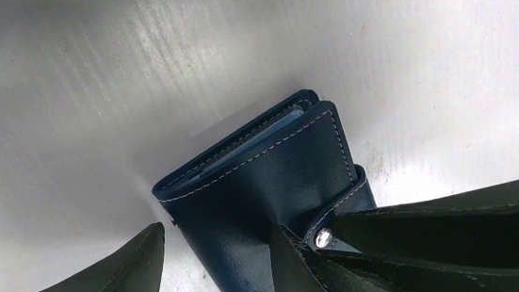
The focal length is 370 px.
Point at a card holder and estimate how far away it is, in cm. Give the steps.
Location: (260, 194)
Opposite edges: (209, 274), (363, 169)
Apparent size = √((363 - 209)² + (274 - 169)²) = 186 px
Real size ≈ 8.1 cm
Depth = focal length × real size / apparent size = 370 × 8.1 / 186 = 16.1 cm
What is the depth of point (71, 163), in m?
0.13
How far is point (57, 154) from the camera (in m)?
0.13
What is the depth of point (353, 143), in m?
0.16
